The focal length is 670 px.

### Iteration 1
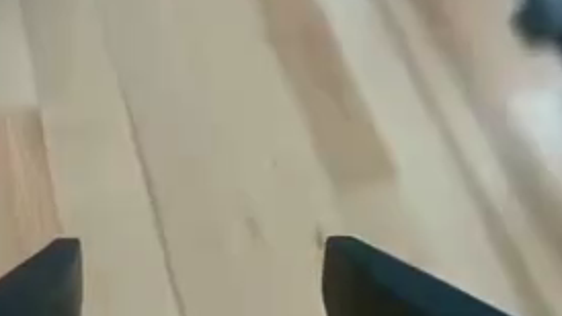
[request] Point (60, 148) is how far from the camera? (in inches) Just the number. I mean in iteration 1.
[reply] 12.3

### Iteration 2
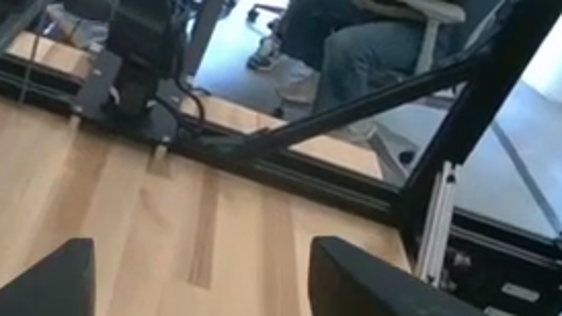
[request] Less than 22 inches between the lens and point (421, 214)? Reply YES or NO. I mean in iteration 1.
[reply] YES
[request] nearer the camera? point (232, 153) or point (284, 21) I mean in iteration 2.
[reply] point (232, 153)
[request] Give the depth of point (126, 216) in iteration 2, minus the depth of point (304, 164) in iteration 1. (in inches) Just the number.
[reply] 12.0
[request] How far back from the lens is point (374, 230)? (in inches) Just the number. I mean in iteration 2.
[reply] 32.5
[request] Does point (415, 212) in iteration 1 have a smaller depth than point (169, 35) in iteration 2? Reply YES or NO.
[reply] YES
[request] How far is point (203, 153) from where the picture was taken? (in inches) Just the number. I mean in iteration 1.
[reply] 13.3
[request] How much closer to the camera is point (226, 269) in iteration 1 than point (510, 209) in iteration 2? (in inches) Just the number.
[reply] 107.5
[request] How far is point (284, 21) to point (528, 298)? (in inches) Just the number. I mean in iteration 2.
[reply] 83.2
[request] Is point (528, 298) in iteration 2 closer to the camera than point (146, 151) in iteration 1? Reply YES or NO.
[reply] NO
